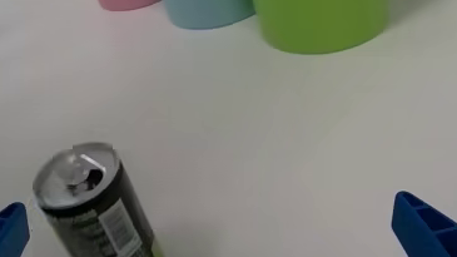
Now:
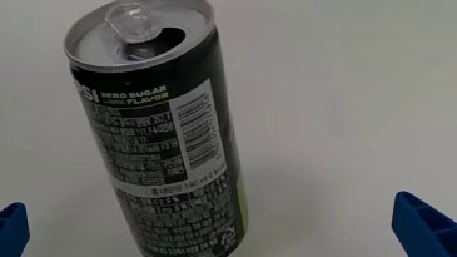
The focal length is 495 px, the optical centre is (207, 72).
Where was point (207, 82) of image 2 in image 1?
[119, 200]
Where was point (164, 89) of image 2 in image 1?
[94, 211]
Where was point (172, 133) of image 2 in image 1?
[103, 233]
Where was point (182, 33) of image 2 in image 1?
[101, 173]
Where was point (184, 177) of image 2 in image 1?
[115, 255]
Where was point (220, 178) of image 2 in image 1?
[139, 250]
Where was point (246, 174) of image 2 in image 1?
[164, 237]
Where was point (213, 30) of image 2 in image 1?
[119, 166]
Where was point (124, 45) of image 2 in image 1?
[68, 186]
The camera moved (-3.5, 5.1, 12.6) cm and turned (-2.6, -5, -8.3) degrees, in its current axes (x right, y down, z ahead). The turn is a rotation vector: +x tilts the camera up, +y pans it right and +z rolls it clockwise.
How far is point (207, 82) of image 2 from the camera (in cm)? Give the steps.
Same point in image 1: (119, 200)
Lens distortion: small
With the camera's turn undone = (119, 200) rotated by (2.6, 5, 8.3) degrees = (148, 164)
Parallax in y = 164 - 82 = 82 px
Pixels from centre = 164 - 72 = 92 px
Depth = (focal length · move down - pixels from centre · move ahead) / parallax = (495 · 5.1 - 92 · 12.6) / 82 = (2524.5 - 1159.2) / 82 = 1365.3 / 82 = 16.6 cm
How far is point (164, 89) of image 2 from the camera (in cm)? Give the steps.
Same point in image 1: (94, 211)
Lens distortion: small
With the camera's turn undone = (94, 211) rotated by (2.6, 5, 8.3) degrees = (123, 171)
Parallax in y = 171 - 89 = 82 px
Pixels from centre = 171 - 72 = 99 px
Depth = (focal length · move down - pixels from centre · move ahead) / parallax = (495 · 5.1 - 99 · 12.6) / 82 = (2524.5 - 1247.4) / 82 = 1277.1 / 82 = 15.6 cm
